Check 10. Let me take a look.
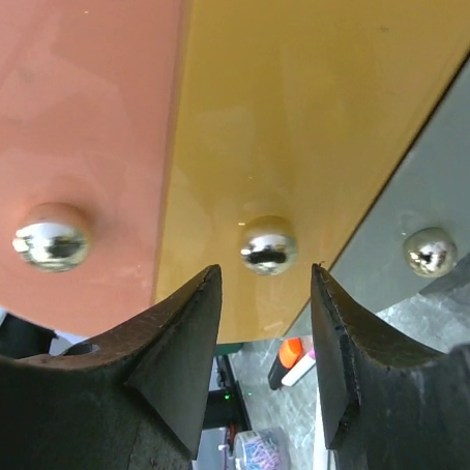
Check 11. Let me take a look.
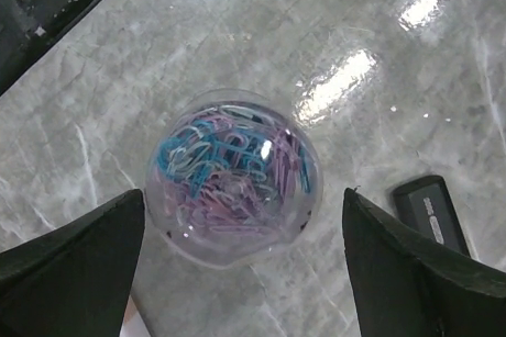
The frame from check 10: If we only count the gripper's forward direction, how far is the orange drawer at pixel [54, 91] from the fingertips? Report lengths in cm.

1.4 cm from the fingertips.

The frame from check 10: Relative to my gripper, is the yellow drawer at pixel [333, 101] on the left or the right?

My answer: right.

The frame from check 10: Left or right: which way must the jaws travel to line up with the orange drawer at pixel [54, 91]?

For the orange drawer at pixel [54, 91], it's left.

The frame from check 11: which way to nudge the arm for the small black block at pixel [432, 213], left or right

Pretty sure it's right.

